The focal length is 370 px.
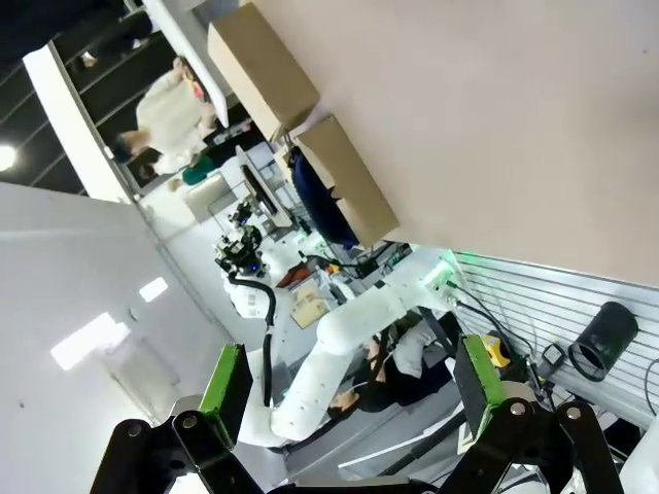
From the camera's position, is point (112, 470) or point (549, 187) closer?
point (112, 470)

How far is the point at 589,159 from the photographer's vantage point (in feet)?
0.761

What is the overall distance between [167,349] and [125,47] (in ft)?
10.337

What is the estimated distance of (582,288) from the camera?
1.712 ft

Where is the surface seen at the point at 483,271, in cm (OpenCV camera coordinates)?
(35.5, 3.9, 81.8)

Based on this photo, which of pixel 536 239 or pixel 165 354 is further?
pixel 165 354

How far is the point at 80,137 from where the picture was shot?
16.639 feet

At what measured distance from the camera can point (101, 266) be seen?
10.821 feet

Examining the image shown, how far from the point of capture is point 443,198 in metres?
0.492

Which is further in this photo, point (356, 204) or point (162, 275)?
point (162, 275)

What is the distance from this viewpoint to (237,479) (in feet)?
0.285

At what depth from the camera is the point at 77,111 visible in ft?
16.397

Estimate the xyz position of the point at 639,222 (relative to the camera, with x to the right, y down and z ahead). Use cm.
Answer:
(23.5, -2.4, 21.5)

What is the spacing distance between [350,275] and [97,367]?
1961 mm

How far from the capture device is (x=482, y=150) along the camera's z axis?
352 millimetres

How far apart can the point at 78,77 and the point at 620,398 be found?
748.7 centimetres

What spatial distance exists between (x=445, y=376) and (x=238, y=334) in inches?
152.93
